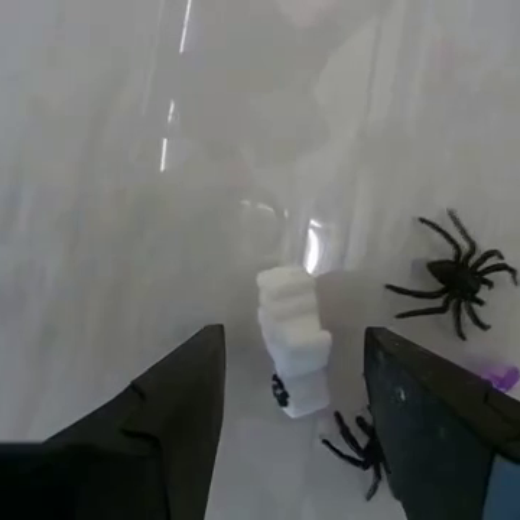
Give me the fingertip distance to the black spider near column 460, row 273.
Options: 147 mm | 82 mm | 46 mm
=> 46 mm
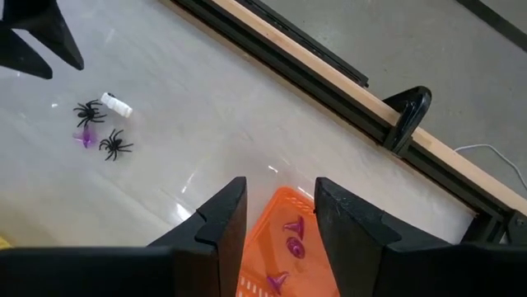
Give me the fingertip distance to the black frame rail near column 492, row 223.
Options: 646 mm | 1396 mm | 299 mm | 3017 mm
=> 299 mm
